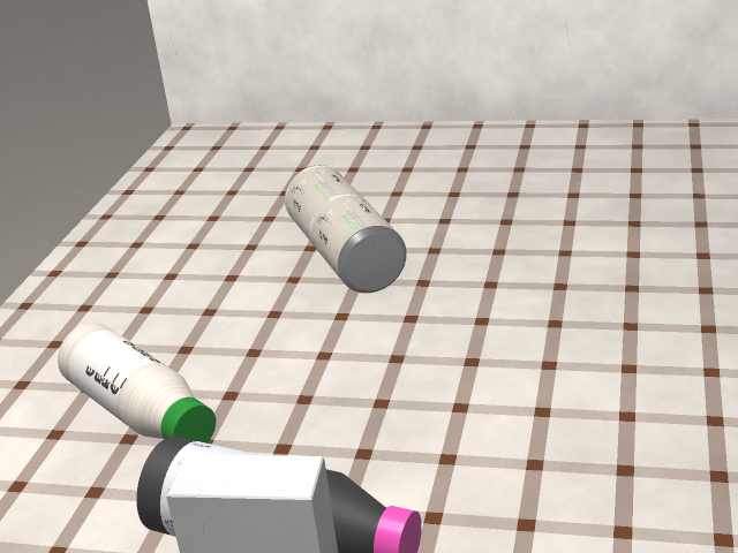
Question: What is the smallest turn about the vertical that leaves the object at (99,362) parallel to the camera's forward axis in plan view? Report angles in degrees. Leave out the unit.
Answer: 39

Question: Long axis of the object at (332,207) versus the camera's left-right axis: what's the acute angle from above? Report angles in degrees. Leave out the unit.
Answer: 69

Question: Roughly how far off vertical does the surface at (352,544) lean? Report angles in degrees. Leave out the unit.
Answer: 16

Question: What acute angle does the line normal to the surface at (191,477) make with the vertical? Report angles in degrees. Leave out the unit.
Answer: 0

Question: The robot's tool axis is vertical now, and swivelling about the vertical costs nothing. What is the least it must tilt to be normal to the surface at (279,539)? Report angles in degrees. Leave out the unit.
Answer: 90

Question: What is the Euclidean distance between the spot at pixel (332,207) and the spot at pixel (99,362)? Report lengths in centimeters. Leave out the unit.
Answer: 22.0

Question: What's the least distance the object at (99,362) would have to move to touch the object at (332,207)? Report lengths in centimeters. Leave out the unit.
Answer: 15.2

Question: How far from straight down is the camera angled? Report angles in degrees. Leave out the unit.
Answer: 61

